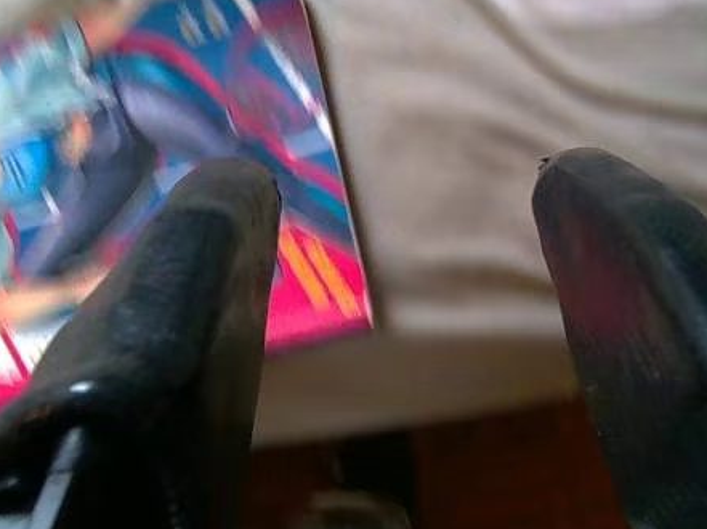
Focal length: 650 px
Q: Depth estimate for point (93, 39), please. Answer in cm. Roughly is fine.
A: 27 centimetres
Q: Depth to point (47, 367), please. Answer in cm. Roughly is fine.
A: 6 centimetres
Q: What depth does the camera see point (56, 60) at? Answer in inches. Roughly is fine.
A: 11 inches
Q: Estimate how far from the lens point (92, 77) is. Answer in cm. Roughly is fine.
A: 27 centimetres
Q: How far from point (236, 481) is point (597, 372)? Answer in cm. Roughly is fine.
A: 4 centimetres
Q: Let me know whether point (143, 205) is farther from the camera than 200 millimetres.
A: yes
